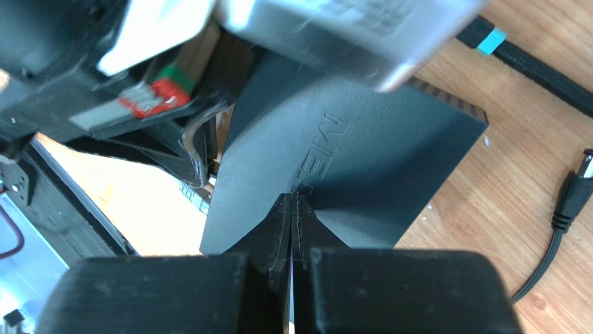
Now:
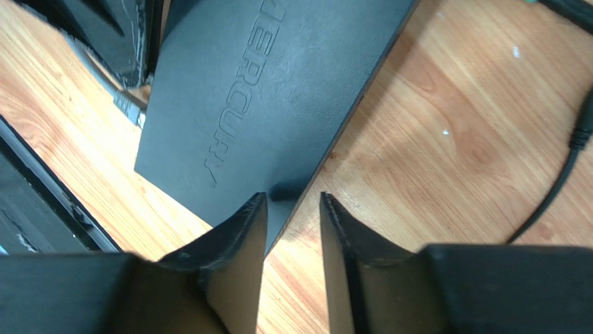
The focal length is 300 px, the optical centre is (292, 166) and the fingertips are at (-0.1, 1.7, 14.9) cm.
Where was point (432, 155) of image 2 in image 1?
[420, 226]
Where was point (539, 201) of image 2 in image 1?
[528, 274]
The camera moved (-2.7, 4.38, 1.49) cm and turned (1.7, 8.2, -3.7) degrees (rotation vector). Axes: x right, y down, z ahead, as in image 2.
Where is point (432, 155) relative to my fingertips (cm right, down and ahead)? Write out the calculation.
In image 1: (420, 226)
Lens distortion: small
With the camera's turn undone = (420, 226) rotated by (-1.7, -8.2, 3.7) degrees = (368, 239)
Parallax in y = 239 - 155 = 84 px
Pixels from centre = 239 - 166 = 73 px
Depth = (focal length · move down - pixels from centre · move ahead) / parallax = (300 · 4.38 - 73 · 1.49) / 84 = (1314 - 108.77) / 84 = 1205.23 / 84 = 14.3 cm
Right of the camera = (x - centre x) · depth / focal length = (432 - 292) · 14.3 / 300 = 6.7 cm
Down from the camera = (y - centre y) · depth / focal length = (155 - 166) · 14.3 / 300 = -0.5 cm
From the fingertips = (right, down, depth) - fingertips = (6.7, -0.5, 14.3) - (-0.1, 1.7, 14.9) = (6.8, -2.2, -0.6) cm
Would closing now pinch that exact spot? no
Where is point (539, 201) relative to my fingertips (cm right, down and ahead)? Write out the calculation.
In image 1: (528, 274)
Lens distortion: small
With the camera's turn undone = (528, 274) rotated by (-1.7, -8.2, 3.7) degrees = (460, 286)
Parallax in y = 286 - 201 = 85 px
Pixels from centre = 286 - 166 = 120 px
Depth = (focal length · move down - pixels from centre · move ahead) / parallax = (300 · 4.38 - 120 · 1.49) / 85 = (1314 - 178.8) / 85 = 1135.2 / 85 = 13.4 cm
Right of the camera ≈ 11.2 cm
Down from the camera ≈ 1.6 cm
From the fingertips = (right, down, depth) - fingertips = (11.2, 1.6, 13.4) - (-0.1, 1.7, 14.9) = (11.3, -0.1, -1.5) cm
Would closing now pinch that exact spot? no
